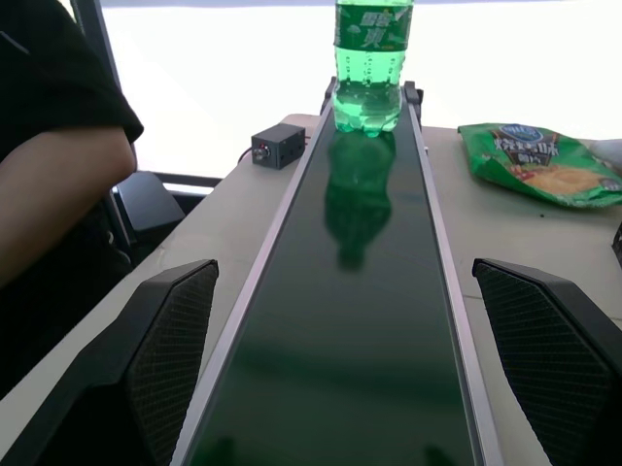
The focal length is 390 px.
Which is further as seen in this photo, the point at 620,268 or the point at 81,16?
the point at 81,16

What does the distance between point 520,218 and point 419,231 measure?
8.91 inches

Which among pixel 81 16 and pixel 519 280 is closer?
pixel 519 280

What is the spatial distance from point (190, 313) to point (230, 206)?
0.31 metres

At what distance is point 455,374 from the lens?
0.421ft

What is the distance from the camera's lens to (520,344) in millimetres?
81

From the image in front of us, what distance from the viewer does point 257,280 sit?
16.4 cm

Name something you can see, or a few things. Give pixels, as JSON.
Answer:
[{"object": "green bottle", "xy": [373, 59]}]

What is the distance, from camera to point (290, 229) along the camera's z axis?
0.20 meters

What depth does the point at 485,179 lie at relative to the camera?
0.43 metres

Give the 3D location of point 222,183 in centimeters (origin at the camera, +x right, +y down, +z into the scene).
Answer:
(-9.7, -5.6, 42.4)

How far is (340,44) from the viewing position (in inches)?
11.12

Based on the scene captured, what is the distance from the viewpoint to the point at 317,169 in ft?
0.87

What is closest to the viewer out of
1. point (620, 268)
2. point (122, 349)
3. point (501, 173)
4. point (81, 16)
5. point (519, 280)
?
point (122, 349)

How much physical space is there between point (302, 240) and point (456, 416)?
10.2cm

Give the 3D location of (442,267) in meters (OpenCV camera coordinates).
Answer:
(0.060, 0.015, 0.174)

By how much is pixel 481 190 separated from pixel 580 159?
11.3 cm

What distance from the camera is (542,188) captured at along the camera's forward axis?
37.1 centimetres
